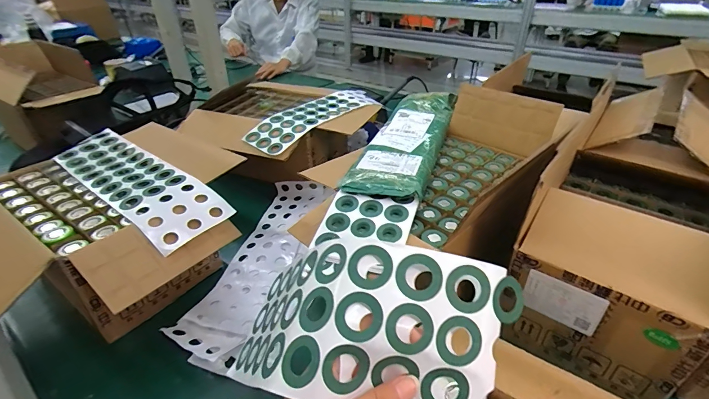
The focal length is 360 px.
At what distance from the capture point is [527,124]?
597 millimetres

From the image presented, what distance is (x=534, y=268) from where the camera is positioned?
415 mm

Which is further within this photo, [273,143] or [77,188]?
[273,143]

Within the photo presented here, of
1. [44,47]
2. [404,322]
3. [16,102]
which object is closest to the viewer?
[404,322]

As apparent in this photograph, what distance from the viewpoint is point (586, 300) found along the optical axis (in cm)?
39.3

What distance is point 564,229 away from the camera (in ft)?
1.345

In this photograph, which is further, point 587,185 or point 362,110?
point 362,110

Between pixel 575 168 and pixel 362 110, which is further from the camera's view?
pixel 362 110

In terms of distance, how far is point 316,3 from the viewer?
1814 millimetres

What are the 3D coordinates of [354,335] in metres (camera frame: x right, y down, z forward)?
(0.000, 0.087, 0.231)

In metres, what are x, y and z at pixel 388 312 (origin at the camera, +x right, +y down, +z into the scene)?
(0.022, 0.074, 0.235)

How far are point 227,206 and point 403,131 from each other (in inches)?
12.72

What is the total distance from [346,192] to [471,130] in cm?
31.9

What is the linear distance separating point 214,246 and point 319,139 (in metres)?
0.369

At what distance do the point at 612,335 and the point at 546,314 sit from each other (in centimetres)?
6.6

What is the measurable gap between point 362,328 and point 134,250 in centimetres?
34.6

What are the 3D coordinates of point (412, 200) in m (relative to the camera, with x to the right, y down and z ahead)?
(0.078, 0.001, 0.481)

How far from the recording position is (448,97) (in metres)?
0.755

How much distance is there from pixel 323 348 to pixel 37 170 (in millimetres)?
619

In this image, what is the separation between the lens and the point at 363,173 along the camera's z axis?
0.529 meters

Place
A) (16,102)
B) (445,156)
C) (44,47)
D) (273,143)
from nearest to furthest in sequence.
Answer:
(445,156) < (273,143) < (16,102) < (44,47)

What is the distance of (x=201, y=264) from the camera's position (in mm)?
584

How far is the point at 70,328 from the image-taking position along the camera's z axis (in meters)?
0.530
